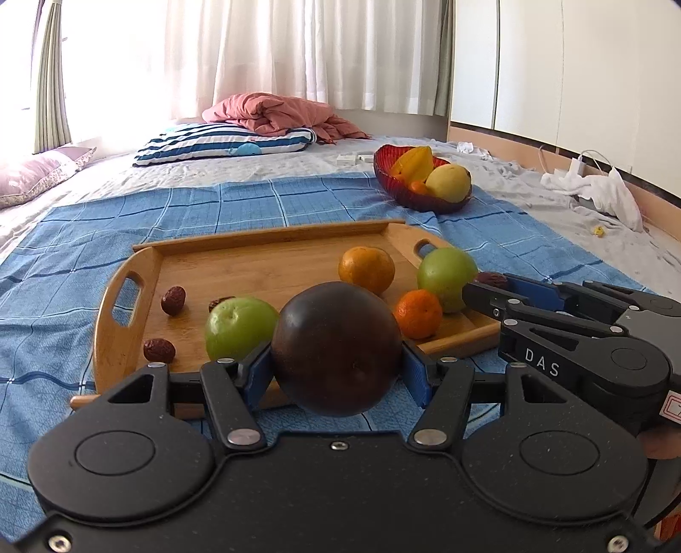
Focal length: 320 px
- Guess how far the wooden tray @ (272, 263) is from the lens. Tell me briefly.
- Approximately 0.360 meters.
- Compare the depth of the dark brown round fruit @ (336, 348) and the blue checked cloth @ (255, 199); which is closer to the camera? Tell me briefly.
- It's the dark brown round fruit.
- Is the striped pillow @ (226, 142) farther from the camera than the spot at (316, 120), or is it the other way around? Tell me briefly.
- The spot at (316, 120).
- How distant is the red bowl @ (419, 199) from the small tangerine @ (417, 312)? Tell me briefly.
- That's roughly 0.366 meters.
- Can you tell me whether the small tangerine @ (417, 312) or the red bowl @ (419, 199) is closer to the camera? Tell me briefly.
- The closer one is the small tangerine.
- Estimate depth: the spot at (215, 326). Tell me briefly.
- Close to 0.189 meters.
